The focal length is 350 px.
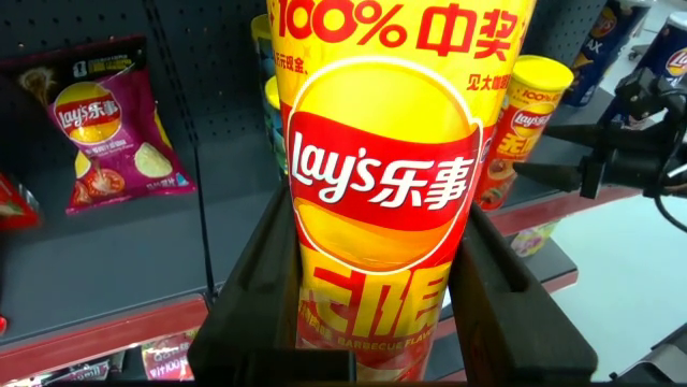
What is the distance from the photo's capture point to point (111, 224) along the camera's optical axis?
0.47 metres

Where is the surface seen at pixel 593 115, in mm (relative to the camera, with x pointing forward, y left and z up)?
(715, -509, 166)

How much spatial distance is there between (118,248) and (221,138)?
0.24m

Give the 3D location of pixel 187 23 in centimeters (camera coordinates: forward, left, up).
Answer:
(48.1, 21.6, 23.9)

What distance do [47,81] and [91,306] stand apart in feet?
0.94

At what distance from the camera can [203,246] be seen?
448 mm

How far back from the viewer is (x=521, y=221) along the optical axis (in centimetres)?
52.7

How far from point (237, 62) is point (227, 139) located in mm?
131

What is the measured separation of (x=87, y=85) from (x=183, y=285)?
0.28 m

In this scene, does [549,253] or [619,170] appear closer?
[619,170]

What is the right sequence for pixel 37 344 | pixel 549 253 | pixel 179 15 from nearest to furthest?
pixel 37 344, pixel 179 15, pixel 549 253

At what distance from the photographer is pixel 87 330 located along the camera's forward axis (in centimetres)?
37.0

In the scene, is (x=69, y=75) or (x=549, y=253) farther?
(x=549, y=253)

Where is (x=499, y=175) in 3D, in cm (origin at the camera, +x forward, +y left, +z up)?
(49.3, -21.8, 3.0)

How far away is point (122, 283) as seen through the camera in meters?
0.40

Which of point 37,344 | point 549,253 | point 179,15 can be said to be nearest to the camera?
point 37,344

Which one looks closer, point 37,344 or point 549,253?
point 37,344

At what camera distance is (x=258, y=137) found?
608mm

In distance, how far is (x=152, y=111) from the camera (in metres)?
0.51

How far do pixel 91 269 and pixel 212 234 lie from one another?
0.14 metres

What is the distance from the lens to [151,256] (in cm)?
43.2

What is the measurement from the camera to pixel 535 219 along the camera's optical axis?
1.764 feet

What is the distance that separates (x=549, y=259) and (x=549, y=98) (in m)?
0.73
